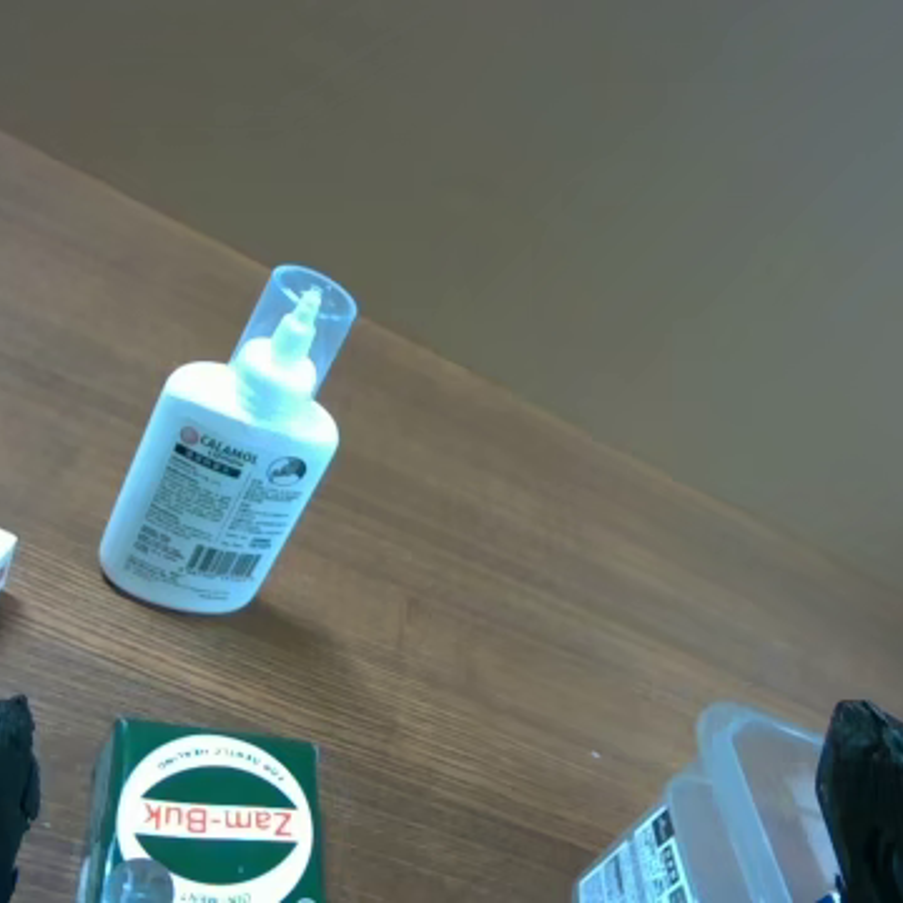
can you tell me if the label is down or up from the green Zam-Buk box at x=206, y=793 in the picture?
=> Up
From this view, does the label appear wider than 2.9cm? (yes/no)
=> Yes
